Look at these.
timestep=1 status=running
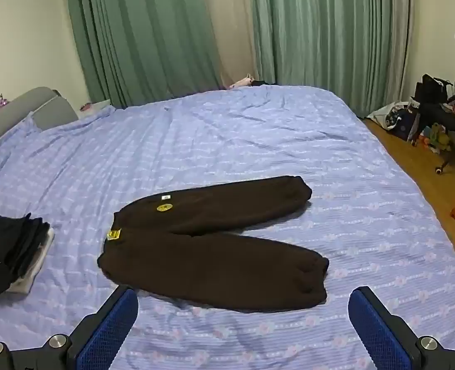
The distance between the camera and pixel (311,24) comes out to 1.8 metres.
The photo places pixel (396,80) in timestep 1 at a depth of 2.1 metres.
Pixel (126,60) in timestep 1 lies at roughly 2.1 metres from the camera.
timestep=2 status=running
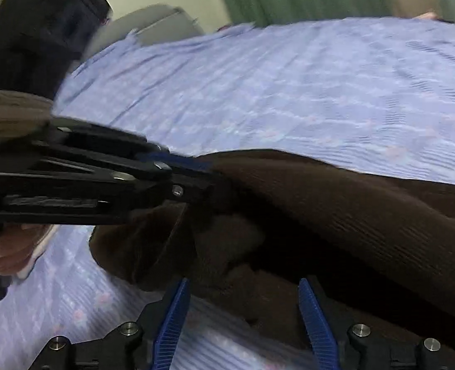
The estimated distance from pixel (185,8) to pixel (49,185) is 2.3 metres.
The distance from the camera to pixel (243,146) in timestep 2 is 0.4 metres.
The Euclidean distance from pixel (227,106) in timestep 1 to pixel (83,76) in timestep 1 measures 2.0 metres.
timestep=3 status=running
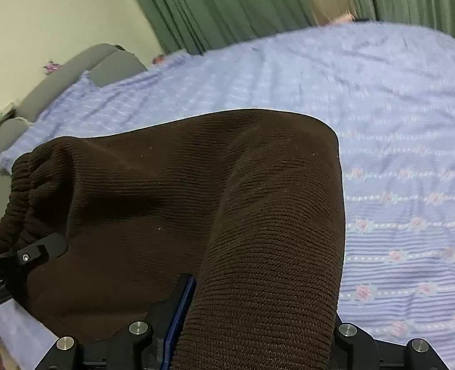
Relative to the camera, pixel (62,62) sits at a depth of 1.4 metres.
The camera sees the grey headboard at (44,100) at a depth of 1.1 metres.
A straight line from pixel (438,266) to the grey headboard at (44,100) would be 1.6 metres long.
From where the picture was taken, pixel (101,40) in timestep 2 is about 1.1 metres away.
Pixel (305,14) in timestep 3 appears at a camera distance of 1.6 metres.
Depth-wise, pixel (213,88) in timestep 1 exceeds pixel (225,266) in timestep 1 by 1.8 metres.
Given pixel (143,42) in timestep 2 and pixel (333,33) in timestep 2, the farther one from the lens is pixel (143,42) in timestep 2.
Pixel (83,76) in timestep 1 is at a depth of 2.3 metres.
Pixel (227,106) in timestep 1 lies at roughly 1.3 metres from the camera.
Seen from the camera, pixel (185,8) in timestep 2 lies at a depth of 1.8 metres.
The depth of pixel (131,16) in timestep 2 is 1.3 metres.
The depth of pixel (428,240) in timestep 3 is 0.3 metres.
